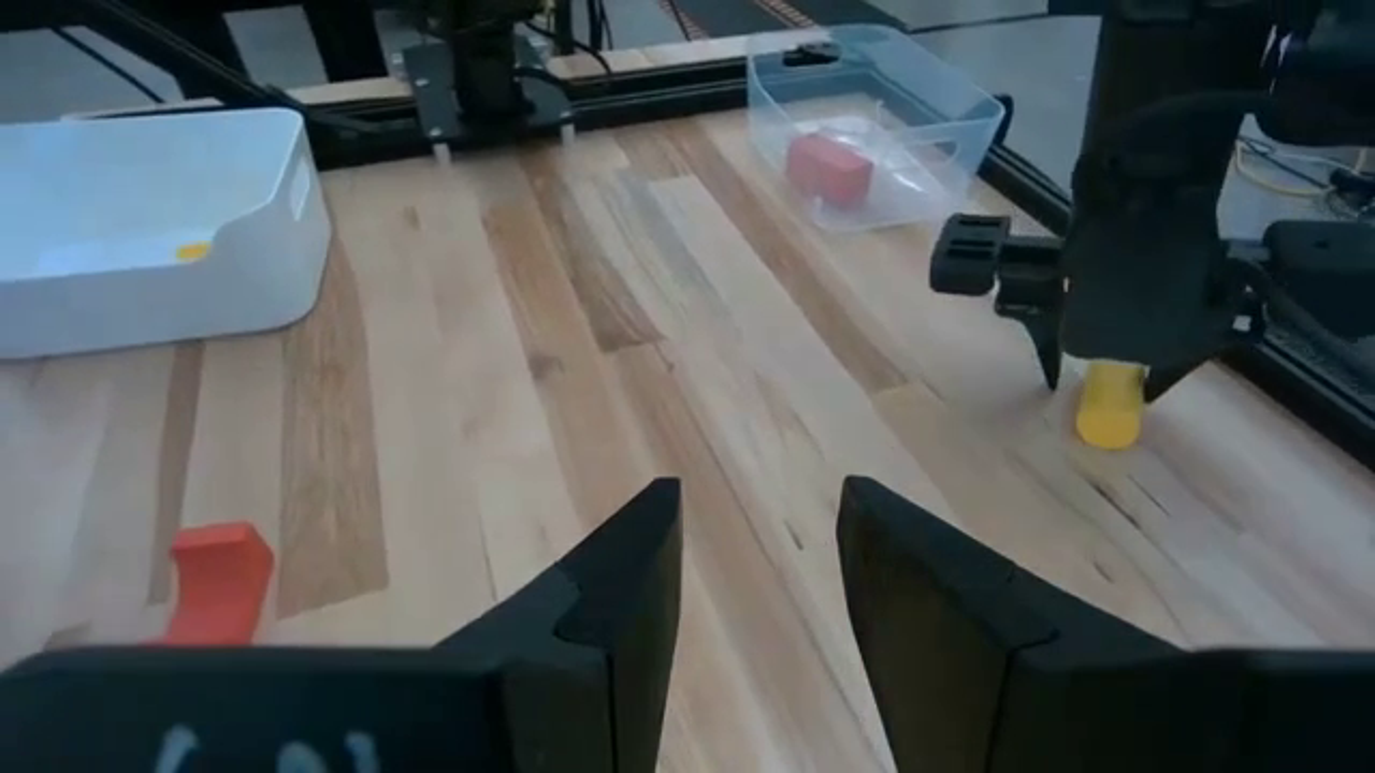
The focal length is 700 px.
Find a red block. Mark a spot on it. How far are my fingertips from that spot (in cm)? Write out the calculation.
Where the fingertips would meet: pixel (765, 510), depth: about 10.9 cm
Red block: pixel (828, 170), depth: about 49.3 cm
Ahead = object depth - fingertip depth = 49.3 - 10.9 = 38.4 cm
Right of the fingertips: about 8.2 cm
Down from the fingertips: about -17.7 cm
Straight-line distance = sqrt(ahead^2 + right^2 + down^2) = sqrt(38.4^2 + 8.2^2 + (-17.7)^2) = 43.1 cm
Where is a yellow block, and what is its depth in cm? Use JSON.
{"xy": [1113, 400], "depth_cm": 36.8}
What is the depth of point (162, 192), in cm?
45.8
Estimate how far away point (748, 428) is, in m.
0.378
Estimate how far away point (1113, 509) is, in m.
0.347
